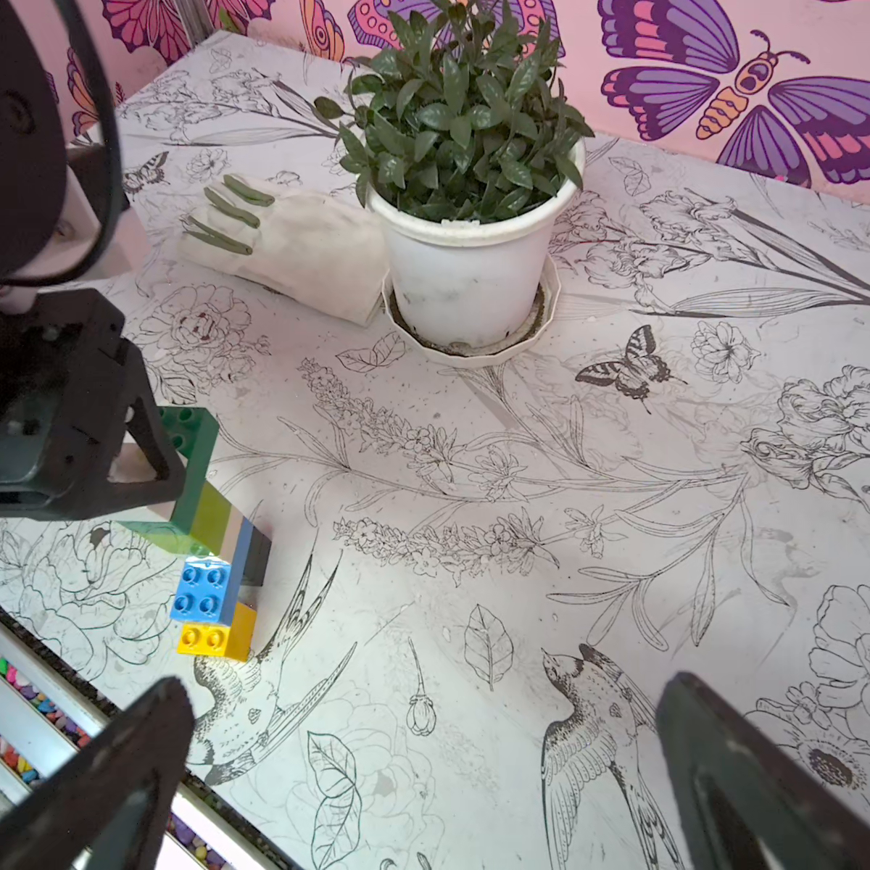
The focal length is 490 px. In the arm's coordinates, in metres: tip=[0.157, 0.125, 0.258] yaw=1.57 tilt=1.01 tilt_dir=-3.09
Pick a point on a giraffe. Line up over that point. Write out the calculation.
Giraffe: pixel (214, 558)
Spot straight below the gripper: (458, 732)
Offset right in the picture ≈ -0.149 m
Offset up in the picture ≈ 0.085 m
Picture right, in the arm's axes = (cos(yaw), sin(yaw)) = (cos(1.57), sin(1.57)) = (0.001, 1.000)
Picture up, in the arm's axes = (-sin(yaw), cos(yaw)) = (-1.000, 0.001)
Move = offset right × picture right + offset up × picture up = -0.149 × (0.001, 1.000) + 0.085 × (-1.000, 0.001) = (-0.085, -0.149) m
Goal = tip + move = (0.157, 0.125) + (-0.085, -0.149) = (0.072, -0.024) m
Length of the move = √((-0.085)² + (-0.149)²) = 0.172 m
Lined up to begin with (within 0.02 m)? 0.172 ≥ 0.02, so no
